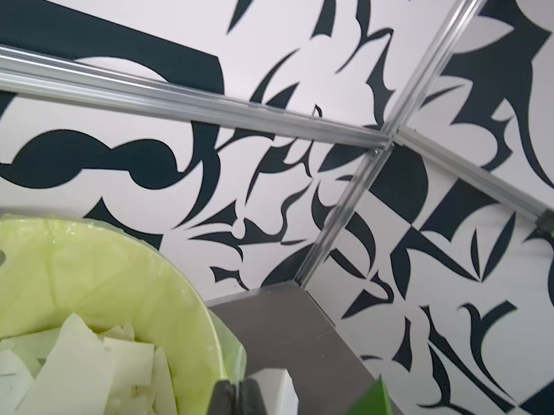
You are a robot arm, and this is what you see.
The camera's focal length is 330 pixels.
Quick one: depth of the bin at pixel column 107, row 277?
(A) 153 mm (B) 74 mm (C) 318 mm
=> (C) 318 mm
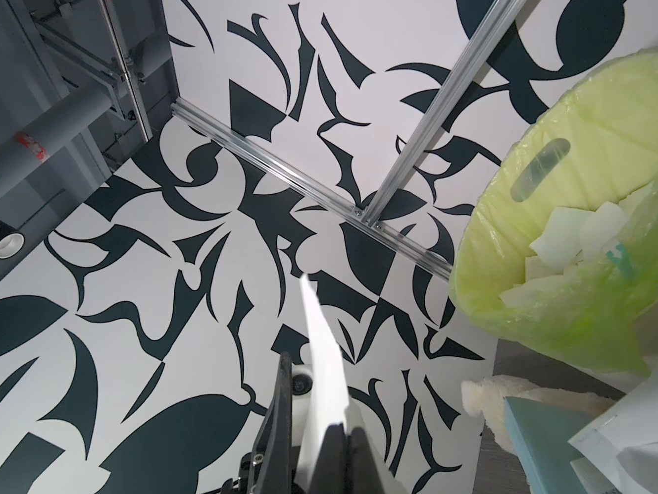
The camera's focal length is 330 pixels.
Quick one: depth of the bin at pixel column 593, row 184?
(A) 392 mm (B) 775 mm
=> (A) 392 mm
